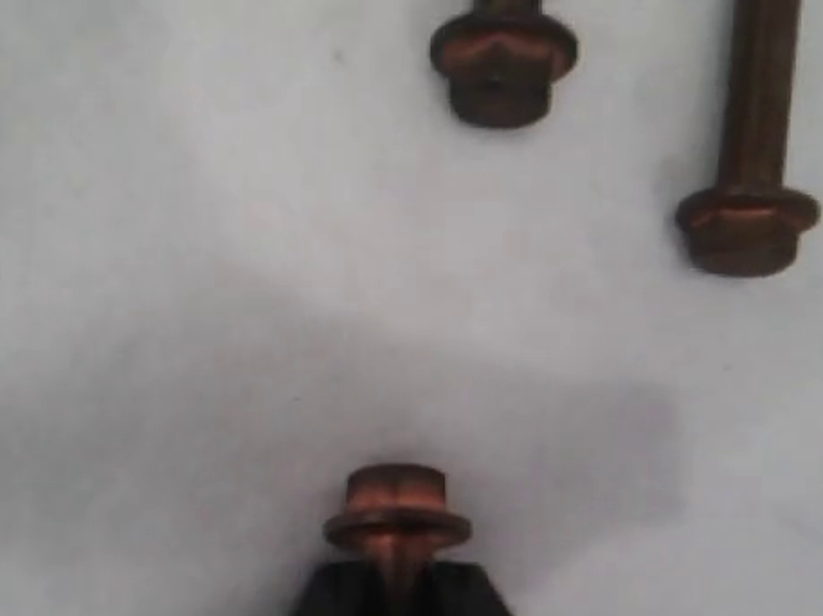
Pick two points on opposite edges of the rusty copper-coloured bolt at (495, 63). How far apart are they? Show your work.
True size: about 1.8 cm
Endpoints: (433, 63), (575, 63)
Size in the image = 575 - 433 = 142 px
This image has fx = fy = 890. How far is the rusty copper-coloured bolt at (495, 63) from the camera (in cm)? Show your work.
Distance = focal length * true size / size in the image = 890 * 1.8 / 142 = 11.3 cm
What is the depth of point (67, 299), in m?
0.108
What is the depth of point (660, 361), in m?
0.136
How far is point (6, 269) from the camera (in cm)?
10.6
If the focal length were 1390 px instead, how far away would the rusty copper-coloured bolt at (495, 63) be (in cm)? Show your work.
Distance = focal length * true size / size in the image = 1390 * 1.8 / 142 = 17.6 cm
